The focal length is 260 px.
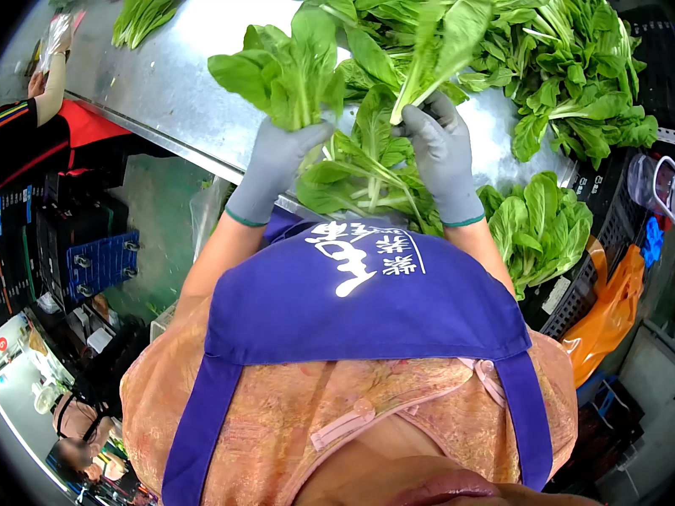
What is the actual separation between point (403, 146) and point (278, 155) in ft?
0.752

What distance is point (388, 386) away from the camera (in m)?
0.135

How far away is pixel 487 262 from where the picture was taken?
11.82 inches

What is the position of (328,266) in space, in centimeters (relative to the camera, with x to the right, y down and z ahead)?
(-0.8, 1.2, 22.7)

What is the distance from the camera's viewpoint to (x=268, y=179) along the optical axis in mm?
275

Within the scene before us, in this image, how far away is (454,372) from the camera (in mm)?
148

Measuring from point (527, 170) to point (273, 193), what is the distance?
49.0 centimetres

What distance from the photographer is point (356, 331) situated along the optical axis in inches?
6.61

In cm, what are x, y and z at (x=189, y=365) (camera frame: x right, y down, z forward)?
(-10.8, 8.1, 15.3)

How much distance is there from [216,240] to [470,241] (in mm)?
323

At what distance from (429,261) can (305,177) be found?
0.286m

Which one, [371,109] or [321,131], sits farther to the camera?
[371,109]

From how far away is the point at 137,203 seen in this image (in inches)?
53.76

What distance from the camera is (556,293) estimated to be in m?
0.356

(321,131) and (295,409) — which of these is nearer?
(295,409)

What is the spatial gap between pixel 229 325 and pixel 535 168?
59.2 cm

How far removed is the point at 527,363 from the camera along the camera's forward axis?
0.463ft

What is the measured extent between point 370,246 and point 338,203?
0.694 ft

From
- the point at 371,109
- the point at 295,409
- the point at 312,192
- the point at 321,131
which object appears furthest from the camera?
the point at 312,192

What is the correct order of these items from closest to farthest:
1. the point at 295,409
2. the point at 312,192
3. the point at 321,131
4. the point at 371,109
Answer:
1. the point at 295,409
2. the point at 321,131
3. the point at 371,109
4. the point at 312,192

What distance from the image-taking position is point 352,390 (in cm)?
14.4

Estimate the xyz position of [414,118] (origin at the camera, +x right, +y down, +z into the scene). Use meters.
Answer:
(0.078, -0.140, 0.236)

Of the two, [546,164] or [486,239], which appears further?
[546,164]
